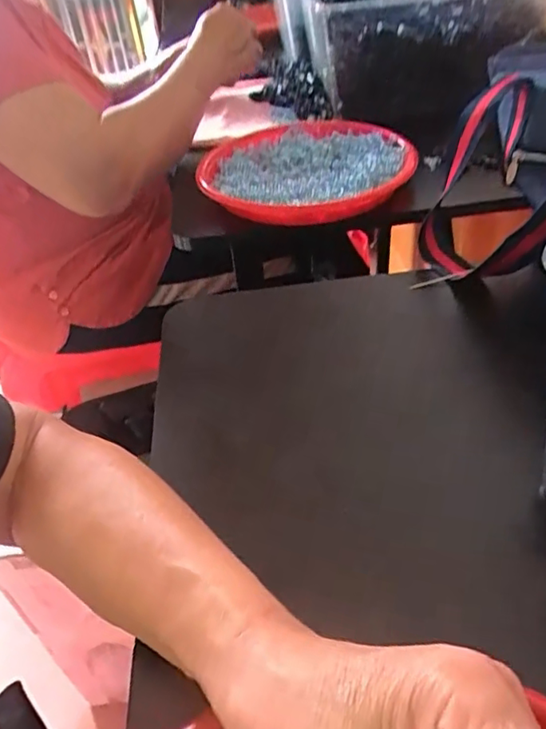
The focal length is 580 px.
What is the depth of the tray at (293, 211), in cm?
66.8
